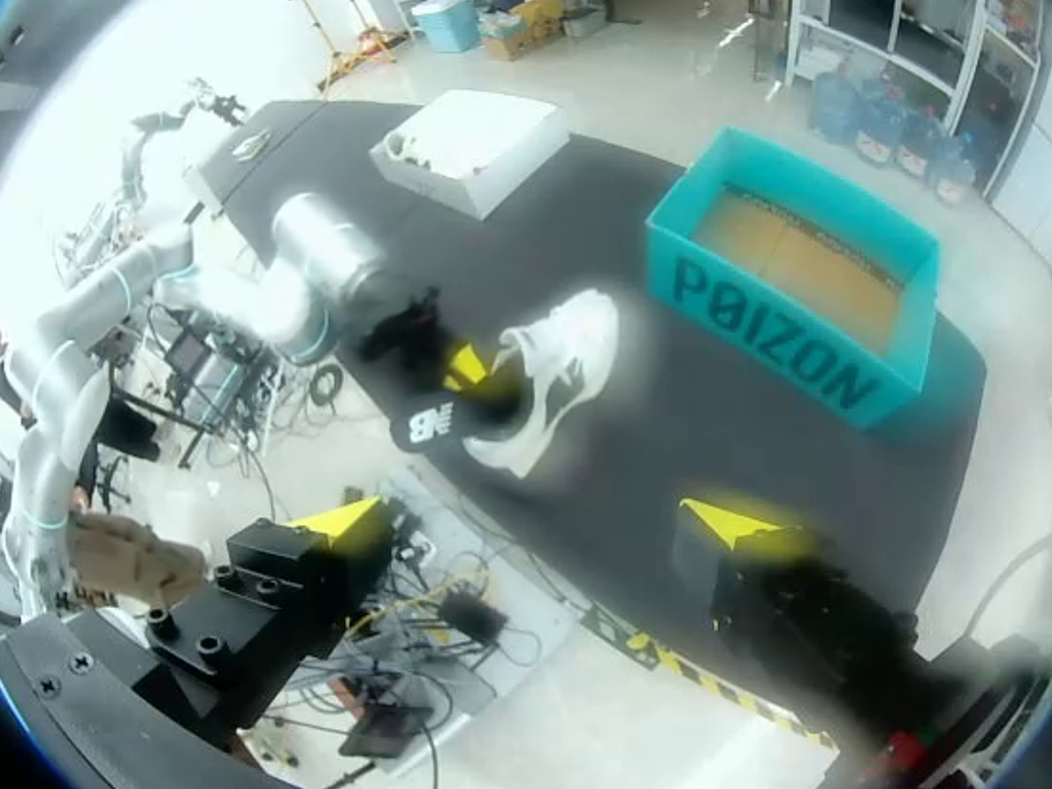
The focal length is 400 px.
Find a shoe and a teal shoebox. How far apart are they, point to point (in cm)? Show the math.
Shoe: pixel (569, 350), depth: about 50.1 cm
Teal shoebox: pixel (862, 379), depth: about 36.7 cm
Offset in the image plane: about 35.0 cm
Depth offset = 50.1 - 36.7 = 13.4 cm
Distance = sqrt(offset in the image plane^2 + depth offset^2) = sqrt(35.0^2 + 13.4^2) = 37.5 cm
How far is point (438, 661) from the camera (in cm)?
88.4
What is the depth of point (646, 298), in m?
0.601
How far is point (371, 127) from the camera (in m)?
1.099
